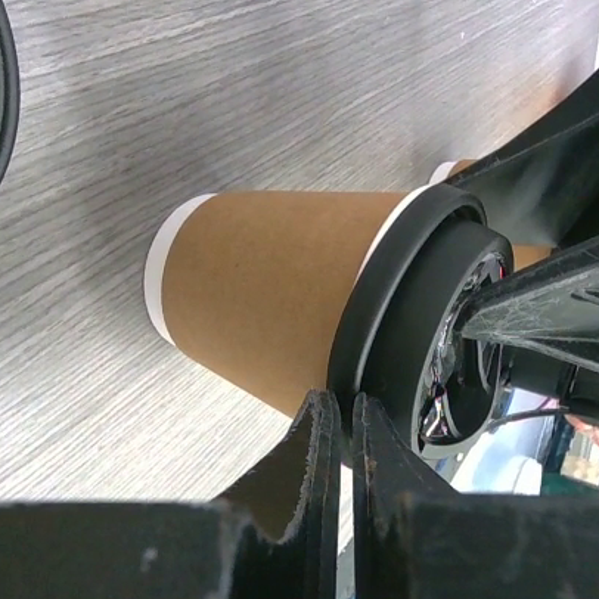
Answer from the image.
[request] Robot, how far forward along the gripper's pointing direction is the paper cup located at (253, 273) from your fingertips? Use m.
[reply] roughly 0.04 m
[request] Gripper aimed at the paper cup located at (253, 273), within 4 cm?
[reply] yes
